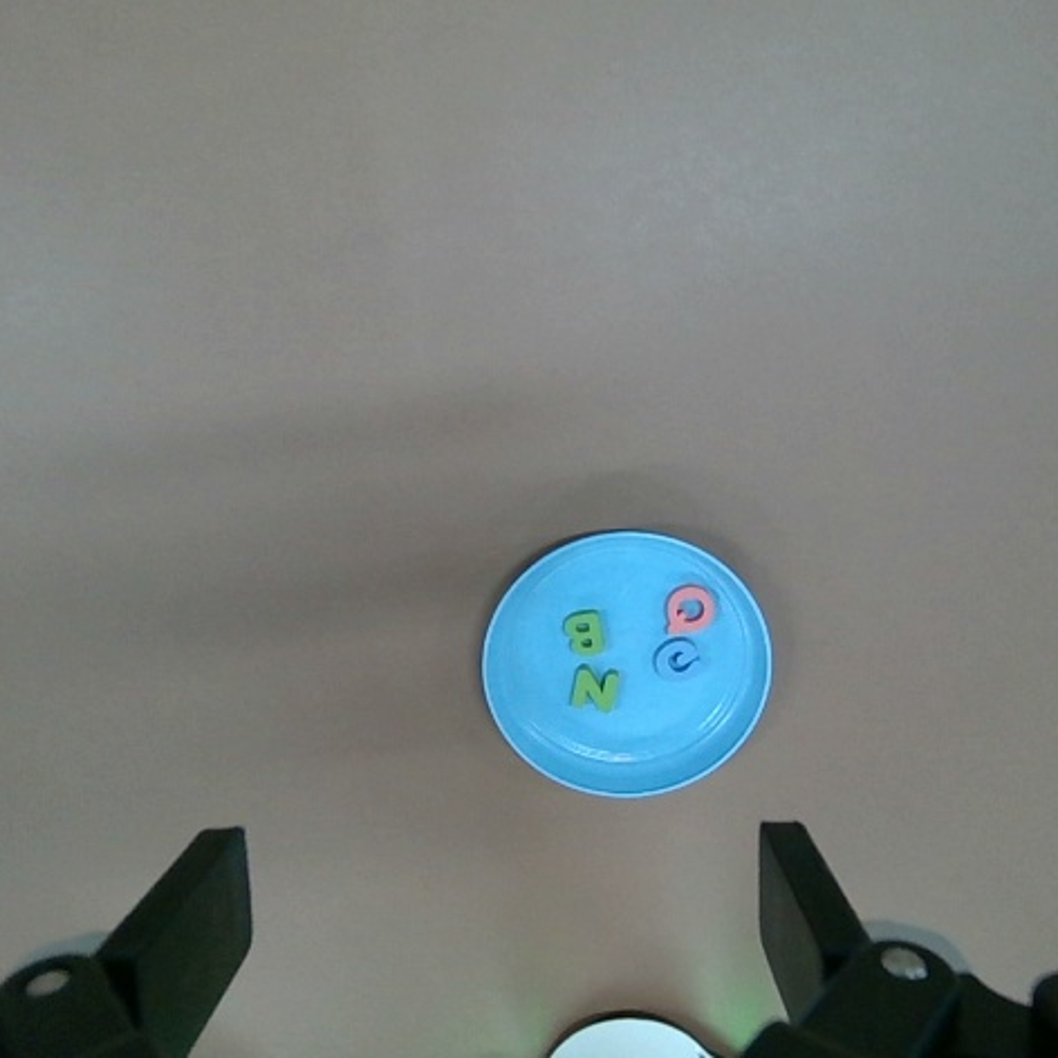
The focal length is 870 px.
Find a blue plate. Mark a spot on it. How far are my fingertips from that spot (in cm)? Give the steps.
Where the fingertips would meet: at (503, 839), depth: about 16.4 cm
Blue plate: at (628, 644), depth: about 61.4 cm
Forward = object depth - fingertip depth = 61.4 - 16.4 = 45.0 cm
Right of the fingertips: about 5.9 cm
Down from the fingertips: about 2.6 cm
Straight-line distance = sqrt(forward^2 + right^2 + down^2) = sqrt(45.0^2 + 5.9^2 + 2.6^2) = 45.5 cm
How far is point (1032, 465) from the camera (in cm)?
57.7
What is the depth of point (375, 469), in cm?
58.5
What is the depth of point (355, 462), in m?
0.584
